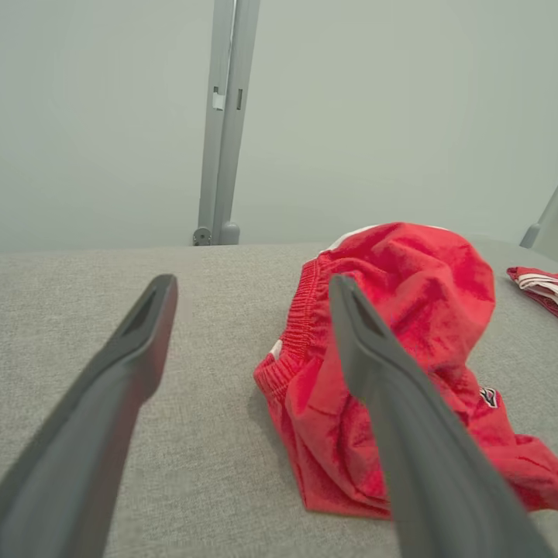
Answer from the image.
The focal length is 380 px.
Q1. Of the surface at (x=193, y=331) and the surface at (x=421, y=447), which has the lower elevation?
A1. the surface at (x=193, y=331)

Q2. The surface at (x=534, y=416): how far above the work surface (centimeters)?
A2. ~0.0 cm

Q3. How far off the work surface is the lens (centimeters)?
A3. ~20.1 cm

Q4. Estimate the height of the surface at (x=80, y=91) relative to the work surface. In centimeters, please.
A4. ~10.9 cm

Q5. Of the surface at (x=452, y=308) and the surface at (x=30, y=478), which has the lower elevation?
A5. the surface at (x=452, y=308)

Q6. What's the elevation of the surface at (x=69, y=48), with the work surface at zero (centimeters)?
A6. ~16.7 cm

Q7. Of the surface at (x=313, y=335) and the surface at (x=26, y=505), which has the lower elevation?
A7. the surface at (x=313, y=335)

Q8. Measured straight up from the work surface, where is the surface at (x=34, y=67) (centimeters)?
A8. ~13.6 cm

